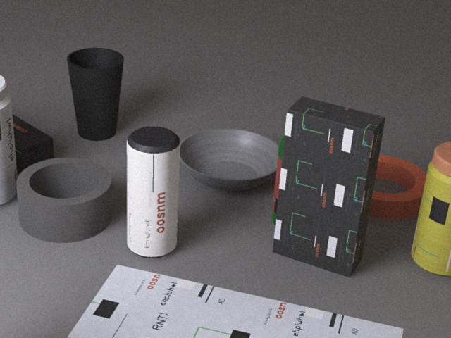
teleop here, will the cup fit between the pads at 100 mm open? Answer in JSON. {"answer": true}
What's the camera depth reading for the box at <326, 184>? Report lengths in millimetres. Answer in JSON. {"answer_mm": 846}
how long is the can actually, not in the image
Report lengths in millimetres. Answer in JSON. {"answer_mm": 140}
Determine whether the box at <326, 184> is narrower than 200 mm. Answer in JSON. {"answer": true}
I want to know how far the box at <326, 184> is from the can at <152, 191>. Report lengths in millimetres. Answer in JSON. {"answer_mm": 175}
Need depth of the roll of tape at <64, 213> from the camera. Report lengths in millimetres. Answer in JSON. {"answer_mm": 890}
